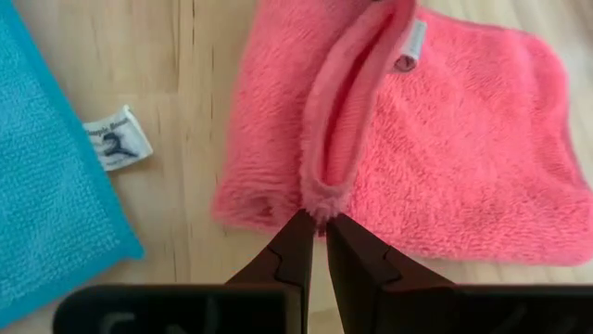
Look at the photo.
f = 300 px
How far apart, point to point, are pixel (163,250) and pixel (529,61) (inches)? Format: JSON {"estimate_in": 9.7}
How far apart, point to point, are pixel (482,159) and pixel (18,304) (inches)? Format: JSON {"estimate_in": 8.7}
How far apart, point to point, are pixel (156,172) and pixel (268,35) (inches)? Format: JSON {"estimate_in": 3.2}
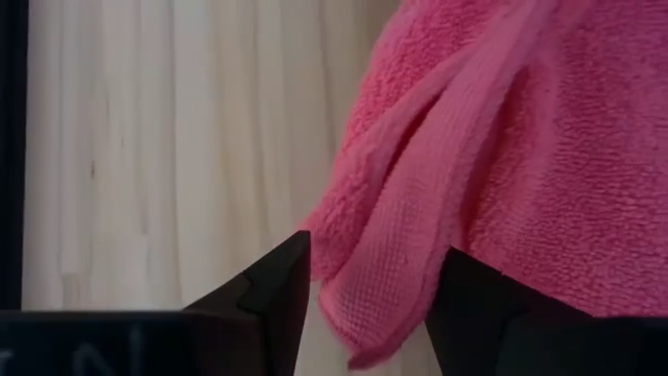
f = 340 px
How far apart, point to point, are pixel (559,237) and pixel (208,228) (inches)? Format: JSON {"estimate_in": 6.2}
How far apart, point to point, are pixel (7,230) and pixel (120,306) (inches)? Format: JSON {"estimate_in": 4.2}
How far apart, point to point, are pixel (143,123) and pixel (277,209) (inches)? Format: JSON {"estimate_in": 4.0}
